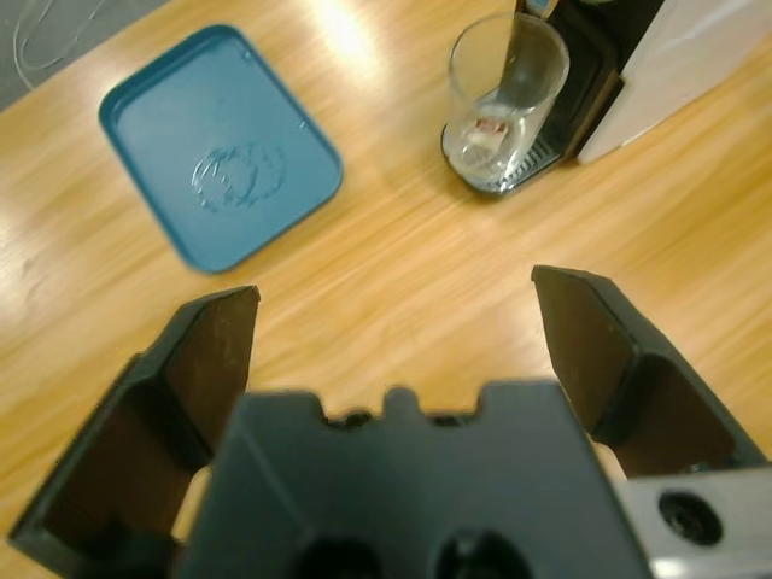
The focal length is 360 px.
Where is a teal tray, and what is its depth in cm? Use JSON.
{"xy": [217, 145], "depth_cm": 34.2}
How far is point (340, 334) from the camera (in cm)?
30.5
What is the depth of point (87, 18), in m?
1.345
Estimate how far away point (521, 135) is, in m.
0.236
